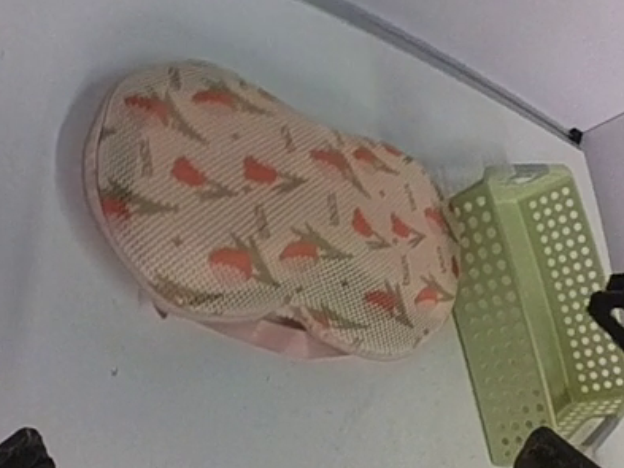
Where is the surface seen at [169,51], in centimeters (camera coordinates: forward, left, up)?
(39.7, 11.1, 14.1)

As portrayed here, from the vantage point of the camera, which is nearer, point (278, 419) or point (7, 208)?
point (7, 208)

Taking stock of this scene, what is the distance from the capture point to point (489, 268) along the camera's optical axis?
0.466 meters

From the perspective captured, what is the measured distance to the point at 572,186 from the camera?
58.7cm

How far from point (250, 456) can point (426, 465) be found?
0.561ft

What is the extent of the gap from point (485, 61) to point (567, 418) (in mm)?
477

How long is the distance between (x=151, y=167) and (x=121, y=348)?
0.366 ft

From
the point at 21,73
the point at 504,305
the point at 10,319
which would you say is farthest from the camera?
the point at 504,305

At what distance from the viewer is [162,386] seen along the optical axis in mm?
319

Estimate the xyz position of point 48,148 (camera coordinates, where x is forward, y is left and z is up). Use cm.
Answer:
(31.6, 16.8, 5.3)

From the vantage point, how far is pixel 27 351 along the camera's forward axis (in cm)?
27.4

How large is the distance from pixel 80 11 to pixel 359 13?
33.0 centimetres

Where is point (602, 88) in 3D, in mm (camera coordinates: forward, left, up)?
(769, -472, 227)

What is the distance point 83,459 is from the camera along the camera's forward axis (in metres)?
0.274

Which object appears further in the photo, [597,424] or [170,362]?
[597,424]

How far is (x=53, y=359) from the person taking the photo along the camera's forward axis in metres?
0.282

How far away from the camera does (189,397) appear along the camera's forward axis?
32.7cm

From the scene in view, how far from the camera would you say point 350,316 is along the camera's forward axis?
363mm

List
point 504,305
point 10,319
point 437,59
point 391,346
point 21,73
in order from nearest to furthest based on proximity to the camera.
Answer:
1. point 10,319
2. point 21,73
3. point 391,346
4. point 504,305
5. point 437,59

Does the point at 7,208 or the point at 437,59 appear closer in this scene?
the point at 7,208

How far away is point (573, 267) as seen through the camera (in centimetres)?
59.5

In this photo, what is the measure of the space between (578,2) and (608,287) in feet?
1.322

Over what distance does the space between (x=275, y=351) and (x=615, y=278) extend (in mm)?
263
